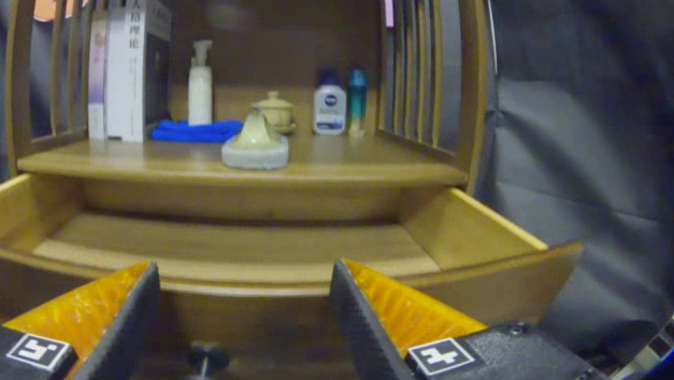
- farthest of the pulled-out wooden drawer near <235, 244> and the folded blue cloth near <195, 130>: folded blue cloth
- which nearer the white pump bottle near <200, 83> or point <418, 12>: point <418, 12>
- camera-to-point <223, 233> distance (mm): 451
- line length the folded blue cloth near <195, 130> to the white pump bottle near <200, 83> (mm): 137
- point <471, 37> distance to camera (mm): 338
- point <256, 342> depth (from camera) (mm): 170
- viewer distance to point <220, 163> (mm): 384
